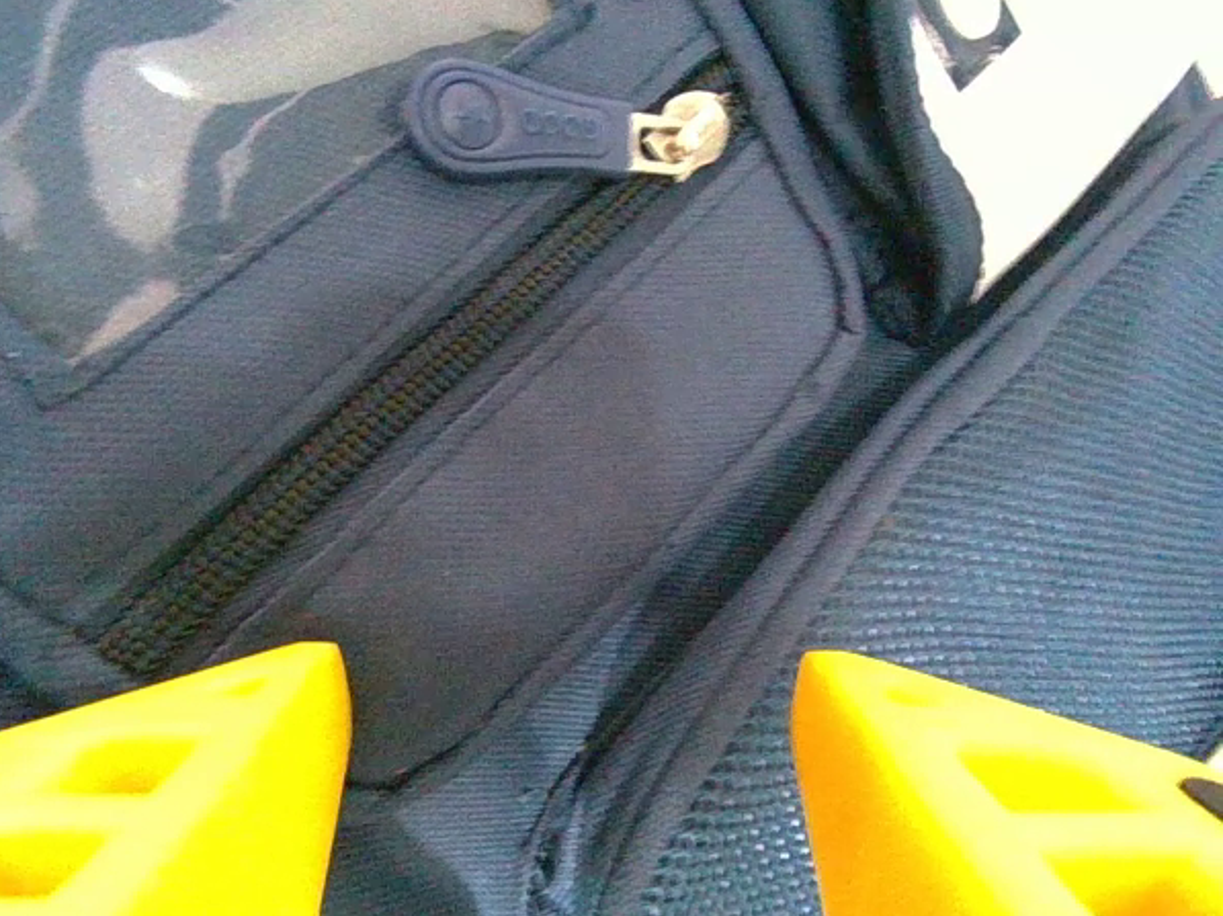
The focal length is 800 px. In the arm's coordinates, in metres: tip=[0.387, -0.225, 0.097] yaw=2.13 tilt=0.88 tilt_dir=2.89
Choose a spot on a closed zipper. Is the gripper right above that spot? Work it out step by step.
Closed zipper: pixel (386, 435)
Where the gripper would land: (515, 673)
Offset right in the image ~ -0.016 m
Offset up in the image ~ 0.030 m
Image right, in the arm's axes = (cos(yaw), sin(yaw)) = (cos(2.13), sin(2.13)) = (-0.531, 0.848)
Image up, in the arm's axes = (-sin(yaw), cos(yaw)) = (-0.848, -0.531)
Move = offset right * image right + offset up * image up = -0.016 * (-0.531, 0.848) + 0.030 * (-0.848, -0.531) = (-0.017, -0.029) m
Target = tip + move = (0.387, -0.225) + (-0.017, -0.029) = (0.370, -0.254) m
Length of the move = sqrt((-0.017)**2 + (-0.029)**2) = 0.034 m
Lined up (within 0.02 m)? 0.034 >= 0.02, so no
